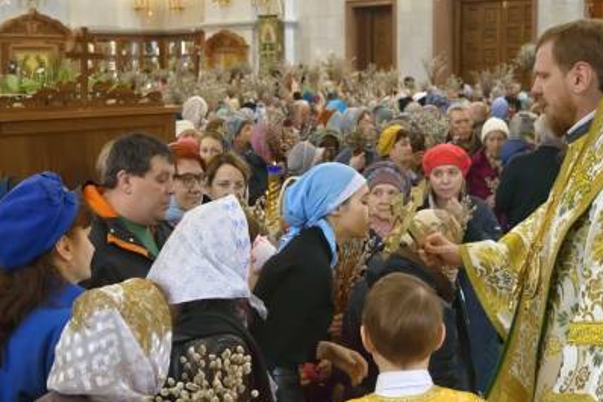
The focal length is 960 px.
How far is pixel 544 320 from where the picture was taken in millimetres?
3073

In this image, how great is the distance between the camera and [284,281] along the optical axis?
3.87 metres

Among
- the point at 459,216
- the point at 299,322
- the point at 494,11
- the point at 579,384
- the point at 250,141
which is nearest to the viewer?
the point at 579,384

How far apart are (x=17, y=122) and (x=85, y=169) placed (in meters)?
0.58

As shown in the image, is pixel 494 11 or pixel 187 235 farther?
pixel 494 11

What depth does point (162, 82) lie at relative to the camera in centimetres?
1826

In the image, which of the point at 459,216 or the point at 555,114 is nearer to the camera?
the point at 555,114

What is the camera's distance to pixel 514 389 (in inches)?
127

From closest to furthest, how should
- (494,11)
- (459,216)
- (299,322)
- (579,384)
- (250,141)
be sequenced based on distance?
(579,384), (299,322), (459,216), (250,141), (494,11)

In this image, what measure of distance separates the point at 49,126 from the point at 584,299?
13.5ft

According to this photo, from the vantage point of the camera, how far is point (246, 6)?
2470 centimetres

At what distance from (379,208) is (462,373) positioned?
51.9 inches

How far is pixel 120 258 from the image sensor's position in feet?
13.2

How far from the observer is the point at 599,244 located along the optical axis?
2791 mm

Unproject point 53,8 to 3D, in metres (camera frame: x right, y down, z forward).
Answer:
(-6.14, -4.77, 23.75)

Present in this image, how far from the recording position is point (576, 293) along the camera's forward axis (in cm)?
291

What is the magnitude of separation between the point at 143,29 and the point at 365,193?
2581 centimetres

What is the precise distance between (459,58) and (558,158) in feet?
55.9

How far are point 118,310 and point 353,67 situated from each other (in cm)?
2100

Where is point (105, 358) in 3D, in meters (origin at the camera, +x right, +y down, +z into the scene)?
(-0.49, 0.39, 2.41)

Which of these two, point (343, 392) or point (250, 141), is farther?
point (250, 141)

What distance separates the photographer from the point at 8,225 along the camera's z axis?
125 inches

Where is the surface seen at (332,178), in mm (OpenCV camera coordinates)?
(135, -99, 4155)
